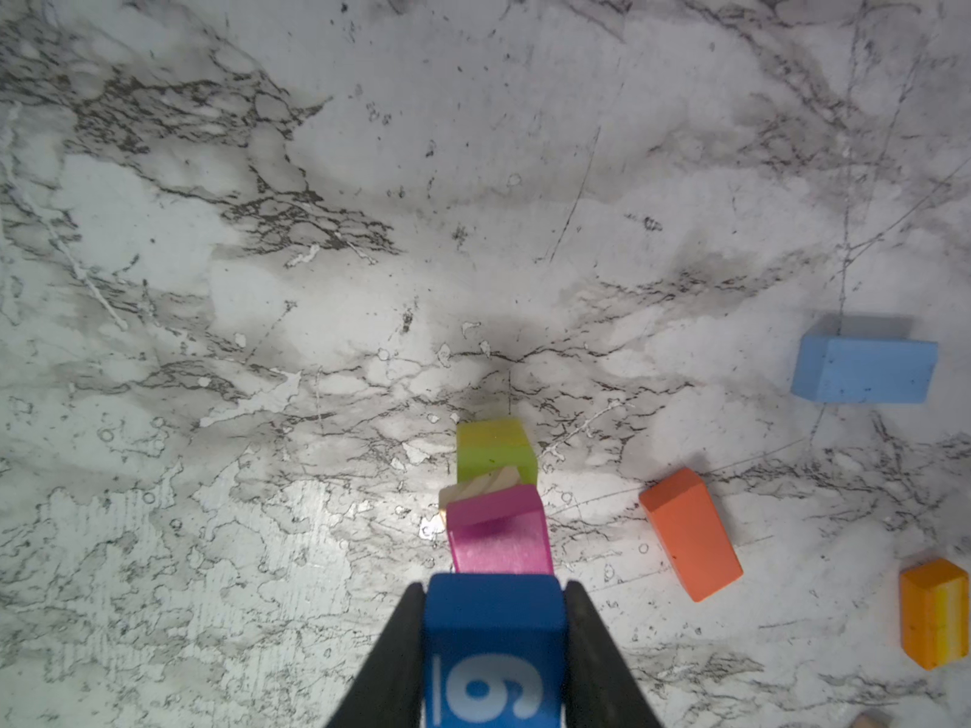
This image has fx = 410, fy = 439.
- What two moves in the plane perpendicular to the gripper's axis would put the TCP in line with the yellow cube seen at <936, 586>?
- Right 25.5 centimetres / down 11.6 centimetres.
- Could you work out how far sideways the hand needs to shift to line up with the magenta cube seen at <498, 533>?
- Right 0.4 centimetres.
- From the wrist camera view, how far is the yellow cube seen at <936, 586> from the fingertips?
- 29.5 centimetres.
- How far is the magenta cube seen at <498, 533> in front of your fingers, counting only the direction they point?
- 2.7 centimetres.
